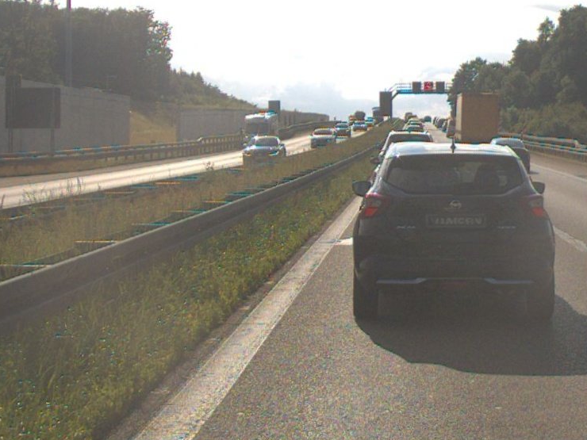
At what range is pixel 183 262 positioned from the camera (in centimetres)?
1221

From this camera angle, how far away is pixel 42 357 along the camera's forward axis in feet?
24.9

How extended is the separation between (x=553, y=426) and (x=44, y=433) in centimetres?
260

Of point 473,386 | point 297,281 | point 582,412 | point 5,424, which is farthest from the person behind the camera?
point 297,281

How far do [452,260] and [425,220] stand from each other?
0.43m

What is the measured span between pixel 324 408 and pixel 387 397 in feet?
1.28

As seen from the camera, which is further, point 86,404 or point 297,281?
point 297,281

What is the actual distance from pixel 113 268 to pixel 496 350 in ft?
9.24

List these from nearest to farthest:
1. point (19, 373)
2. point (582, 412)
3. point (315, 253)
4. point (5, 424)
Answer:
point (5, 424) < point (19, 373) < point (582, 412) < point (315, 253)

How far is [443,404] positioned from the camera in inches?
294

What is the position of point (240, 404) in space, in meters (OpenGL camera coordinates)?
(-0.30, -1.01, -7.58)

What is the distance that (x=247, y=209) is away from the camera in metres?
17.3

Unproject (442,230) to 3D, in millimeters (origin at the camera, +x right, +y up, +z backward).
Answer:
(1209, -82, -10399)

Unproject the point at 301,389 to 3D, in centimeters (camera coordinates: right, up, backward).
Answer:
(5, -99, -795)

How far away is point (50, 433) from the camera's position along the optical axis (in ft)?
20.0

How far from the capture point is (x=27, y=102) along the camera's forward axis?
220 feet

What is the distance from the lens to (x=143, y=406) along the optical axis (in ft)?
24.7

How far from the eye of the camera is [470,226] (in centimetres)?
1045

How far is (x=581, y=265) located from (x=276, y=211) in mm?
5873

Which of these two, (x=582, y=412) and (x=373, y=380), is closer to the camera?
(x=582, y=412)

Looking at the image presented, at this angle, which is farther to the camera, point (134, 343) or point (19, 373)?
point (134, 343)

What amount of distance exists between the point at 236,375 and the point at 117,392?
1.24 meters

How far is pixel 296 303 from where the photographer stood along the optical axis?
39.6 ft
